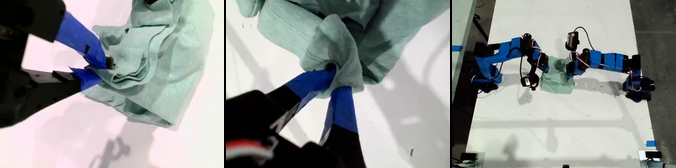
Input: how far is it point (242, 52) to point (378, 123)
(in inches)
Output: 10.3 inches
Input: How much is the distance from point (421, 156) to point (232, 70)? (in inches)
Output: 14.2 inches
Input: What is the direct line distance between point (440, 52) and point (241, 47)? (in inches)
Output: 12.0 inches
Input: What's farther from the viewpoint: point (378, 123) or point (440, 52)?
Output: point (378, 123)
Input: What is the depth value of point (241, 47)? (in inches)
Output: 12.8 inches
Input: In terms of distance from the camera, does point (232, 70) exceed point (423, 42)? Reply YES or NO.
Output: YES
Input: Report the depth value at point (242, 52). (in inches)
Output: 12.9 inches
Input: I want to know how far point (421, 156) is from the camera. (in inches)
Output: 9.2 inches
